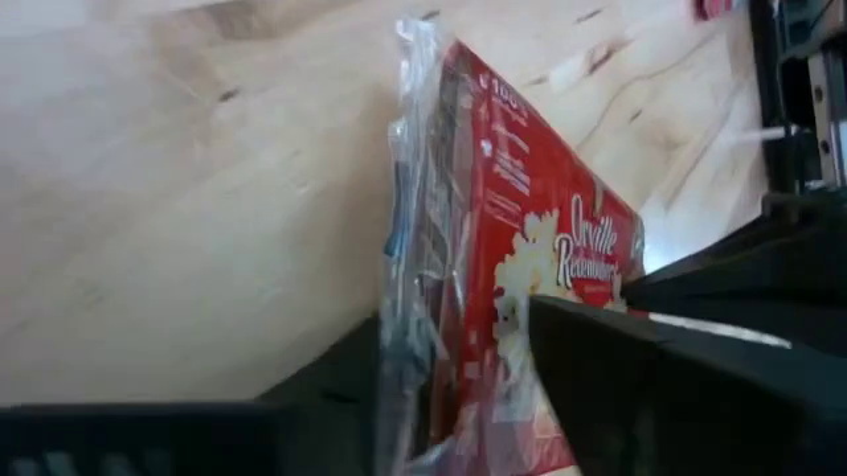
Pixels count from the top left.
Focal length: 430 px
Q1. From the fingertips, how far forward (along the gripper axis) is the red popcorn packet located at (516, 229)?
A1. 1.0 cm

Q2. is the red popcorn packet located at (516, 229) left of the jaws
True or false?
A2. false

